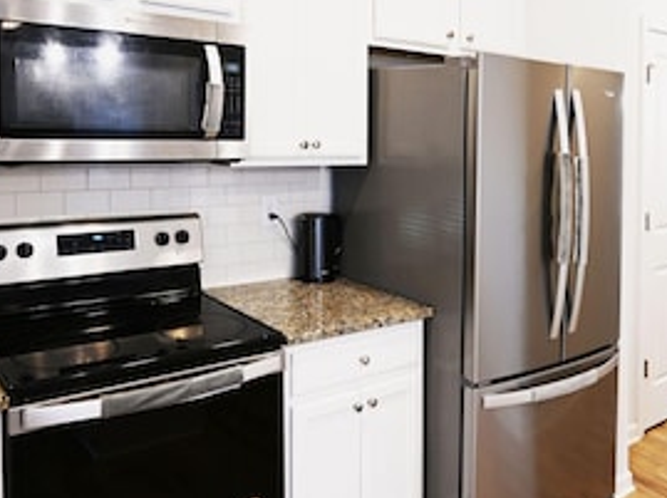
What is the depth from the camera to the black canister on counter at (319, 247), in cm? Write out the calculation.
Opposite edges: (318, 211), (318, 283)
Actual size across the view ≈ 28.5 cm
Size in pixels = 283 - 211 = 72 px
Focal length ≈ 700 px
Distance = focal length · actual size / size in pixels = 700 · 28.5 / 72 = 277.1 cm
